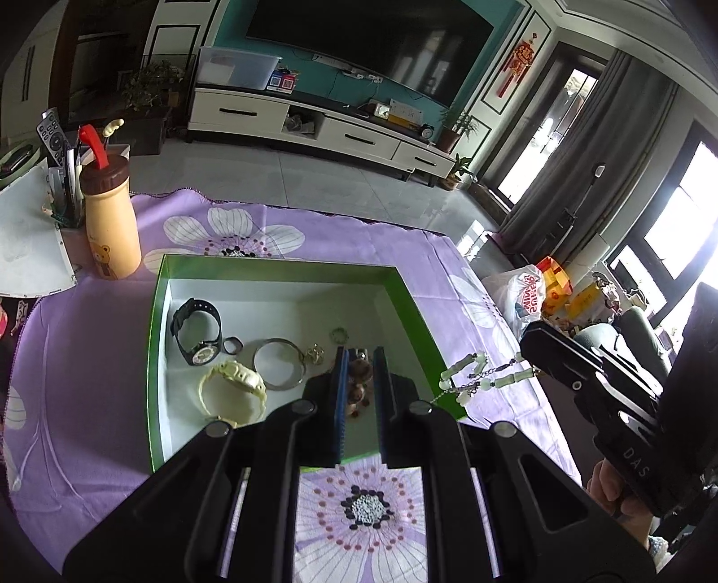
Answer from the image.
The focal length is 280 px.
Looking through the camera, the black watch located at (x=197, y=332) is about 25.8 cm away.
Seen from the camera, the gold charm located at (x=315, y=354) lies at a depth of 29.5 cm.
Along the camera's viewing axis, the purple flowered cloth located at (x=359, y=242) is 49.3 cm out.
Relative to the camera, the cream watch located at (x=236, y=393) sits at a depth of 23.3 cm.
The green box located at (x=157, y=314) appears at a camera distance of 19.3 cm.
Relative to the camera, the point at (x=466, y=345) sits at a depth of 42.1 cm.
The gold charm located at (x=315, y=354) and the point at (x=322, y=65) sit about 197.7 cm from each other.
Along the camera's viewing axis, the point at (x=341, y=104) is 168.0 cm out.
